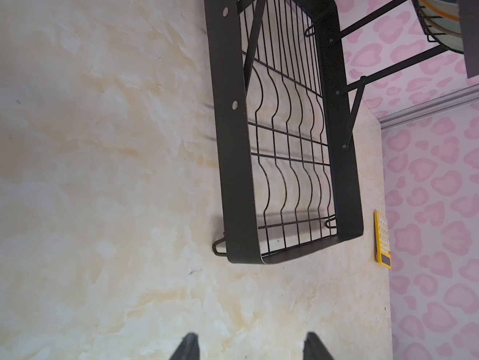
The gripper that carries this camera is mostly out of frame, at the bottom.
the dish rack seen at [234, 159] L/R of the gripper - left
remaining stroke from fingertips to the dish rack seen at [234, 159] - 7 in
